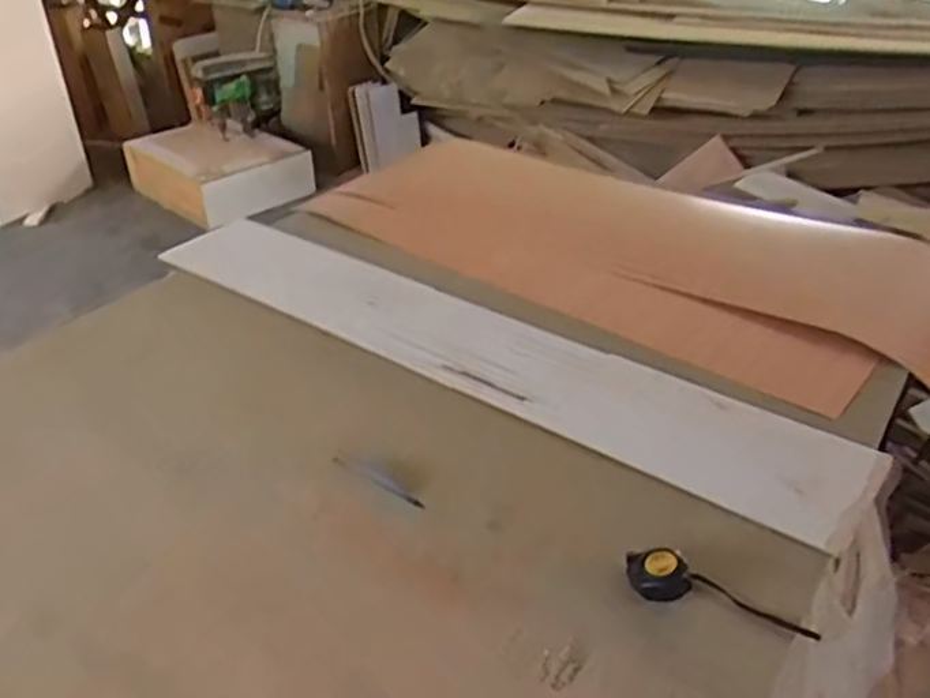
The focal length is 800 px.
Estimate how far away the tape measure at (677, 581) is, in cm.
86.7
